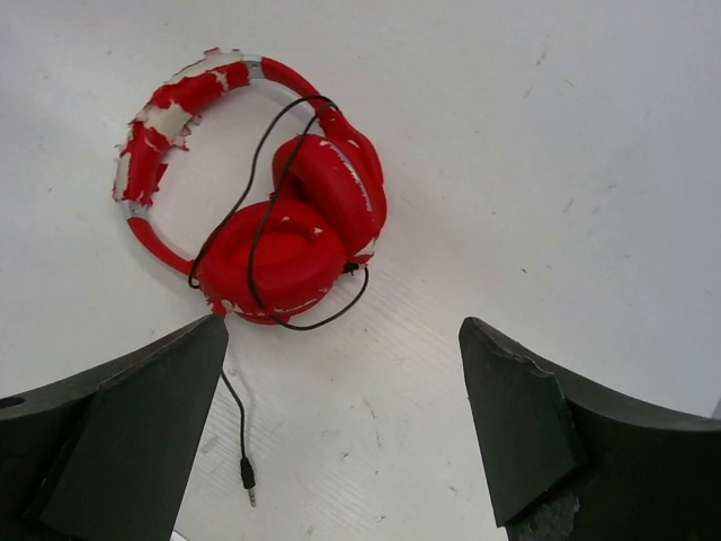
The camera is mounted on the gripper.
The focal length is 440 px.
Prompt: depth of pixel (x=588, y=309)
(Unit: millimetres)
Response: 350 millimetres

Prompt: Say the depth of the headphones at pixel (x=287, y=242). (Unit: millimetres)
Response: 278 millimetres

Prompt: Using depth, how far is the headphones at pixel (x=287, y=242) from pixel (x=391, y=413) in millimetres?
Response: 147 millimetres

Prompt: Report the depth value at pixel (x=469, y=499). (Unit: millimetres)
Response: 320 millimetres

